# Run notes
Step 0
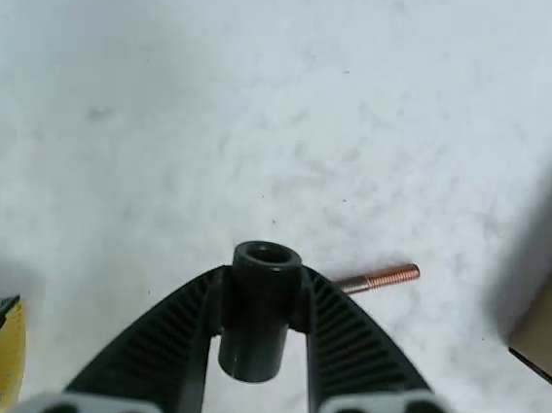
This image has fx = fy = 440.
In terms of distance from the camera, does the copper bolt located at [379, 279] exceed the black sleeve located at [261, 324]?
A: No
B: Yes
B
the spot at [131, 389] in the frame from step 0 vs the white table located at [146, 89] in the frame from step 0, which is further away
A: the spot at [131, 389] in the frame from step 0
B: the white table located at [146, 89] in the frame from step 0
B
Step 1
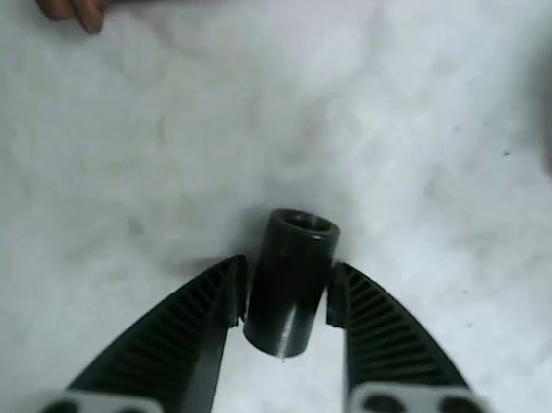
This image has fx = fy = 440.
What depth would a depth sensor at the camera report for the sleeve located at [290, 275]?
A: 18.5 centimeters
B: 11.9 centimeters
B
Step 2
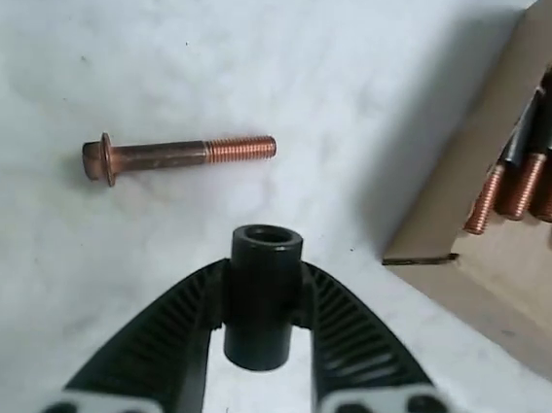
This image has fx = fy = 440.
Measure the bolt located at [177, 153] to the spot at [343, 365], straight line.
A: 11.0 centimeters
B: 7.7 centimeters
A
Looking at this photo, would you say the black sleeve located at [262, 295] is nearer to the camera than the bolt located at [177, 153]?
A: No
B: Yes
B
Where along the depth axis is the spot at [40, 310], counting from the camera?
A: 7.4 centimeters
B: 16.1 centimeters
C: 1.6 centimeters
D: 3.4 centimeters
B
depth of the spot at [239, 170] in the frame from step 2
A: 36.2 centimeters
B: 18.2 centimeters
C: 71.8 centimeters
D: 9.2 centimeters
B
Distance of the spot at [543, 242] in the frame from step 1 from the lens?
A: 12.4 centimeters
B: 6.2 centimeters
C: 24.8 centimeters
A
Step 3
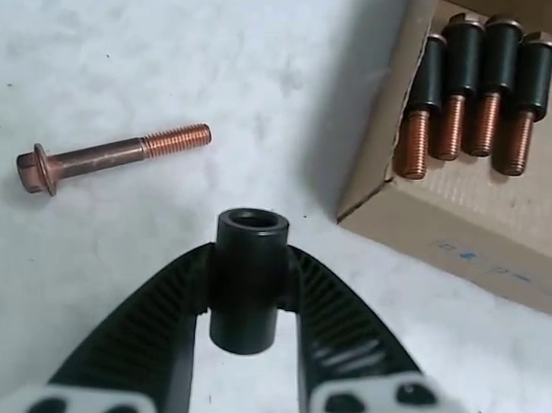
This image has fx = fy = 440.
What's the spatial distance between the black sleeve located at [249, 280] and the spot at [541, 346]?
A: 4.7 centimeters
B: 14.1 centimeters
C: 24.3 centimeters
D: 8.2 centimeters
B
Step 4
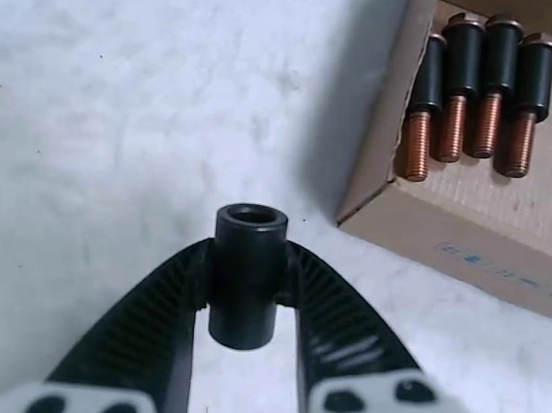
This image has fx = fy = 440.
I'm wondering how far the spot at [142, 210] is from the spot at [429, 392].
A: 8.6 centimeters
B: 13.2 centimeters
B
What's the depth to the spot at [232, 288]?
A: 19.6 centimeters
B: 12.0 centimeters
B
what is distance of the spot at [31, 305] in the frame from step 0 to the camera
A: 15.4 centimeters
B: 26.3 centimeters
B
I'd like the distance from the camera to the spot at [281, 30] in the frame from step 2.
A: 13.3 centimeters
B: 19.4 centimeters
B
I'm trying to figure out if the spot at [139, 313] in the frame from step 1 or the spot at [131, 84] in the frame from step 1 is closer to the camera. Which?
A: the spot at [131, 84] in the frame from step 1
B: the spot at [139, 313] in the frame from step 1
A
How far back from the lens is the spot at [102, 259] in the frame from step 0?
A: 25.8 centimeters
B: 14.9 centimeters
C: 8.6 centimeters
A
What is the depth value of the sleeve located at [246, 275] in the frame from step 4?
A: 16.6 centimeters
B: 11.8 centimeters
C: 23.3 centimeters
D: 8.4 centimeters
B
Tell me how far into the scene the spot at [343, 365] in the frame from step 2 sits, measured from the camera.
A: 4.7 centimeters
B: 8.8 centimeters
B
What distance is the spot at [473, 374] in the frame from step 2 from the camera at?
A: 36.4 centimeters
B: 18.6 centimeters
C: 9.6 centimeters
B
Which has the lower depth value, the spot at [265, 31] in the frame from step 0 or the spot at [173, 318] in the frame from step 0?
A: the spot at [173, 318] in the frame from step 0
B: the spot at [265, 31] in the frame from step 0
A
